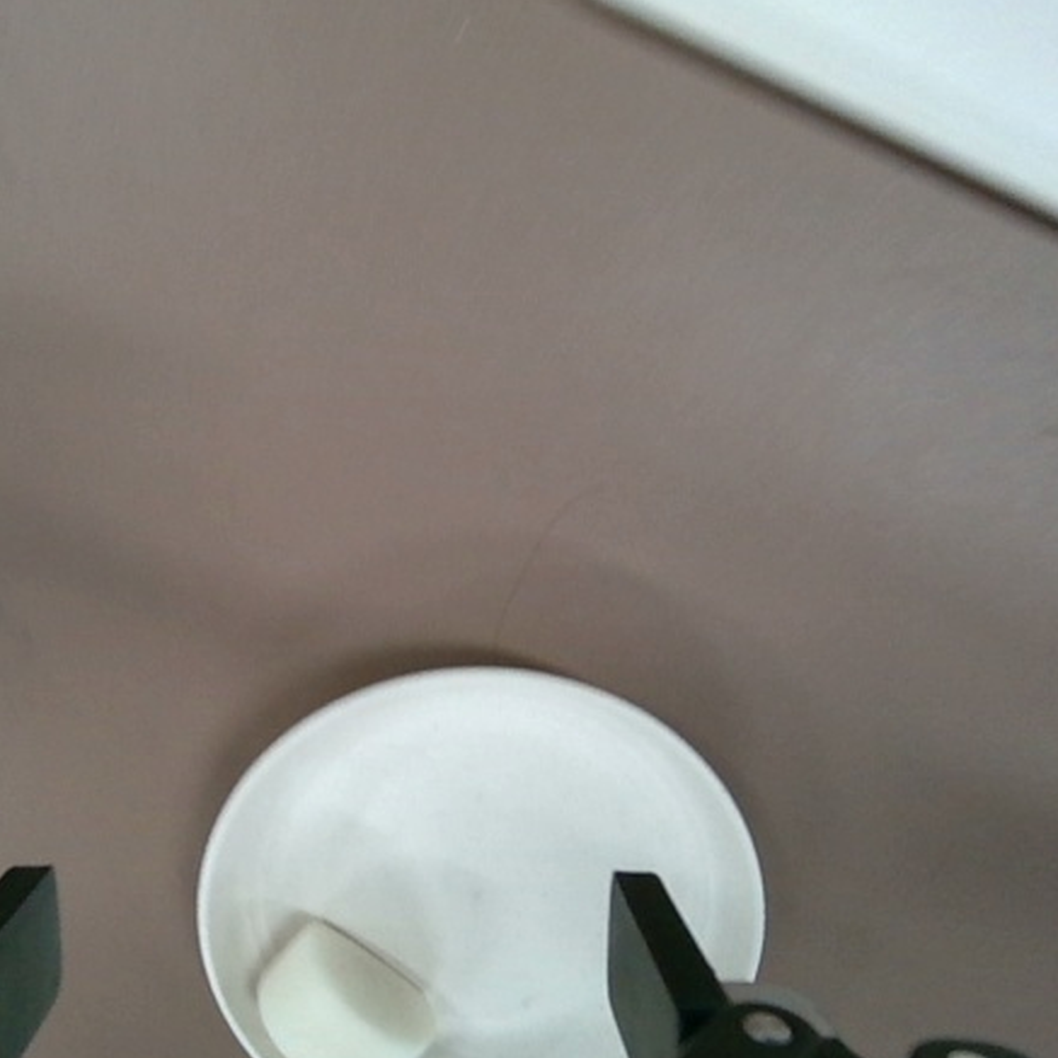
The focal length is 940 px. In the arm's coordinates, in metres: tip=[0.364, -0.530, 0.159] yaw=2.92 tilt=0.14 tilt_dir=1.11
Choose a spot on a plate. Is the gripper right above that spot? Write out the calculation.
Plate: pixel (531, 780)
Going straight down, the gripper lands at: (378, 646)
Gap right in the image ≈ 0.053 m
Gap up in the image ≈ -0.050 m
Image right, in the arm's axes = (cos(yaw), sin(yaw)) = (cos(2.92), sin(2.92)) = (-0.976, 0.220)
Image up, in the arm's axes = (-sin(yaw), cos(yaw)) = (-0.220, -0.976)
Move = gap right * image right + gap up * image up = 0.053 * (-0.976, 0.220) + (-0.050) * (-0.220, -0.976) = (-0.041, 0.060) m
New position = tip + move = (0.364, -0.530) + (-0.041, 0.060) = (0.323, -0.470) m
Distance to move = sqrt((-0.041)^2 + 0.060^2) = 0.073 m
Lined up (within 0.02 m)? 0.073 >= 0.02, so no
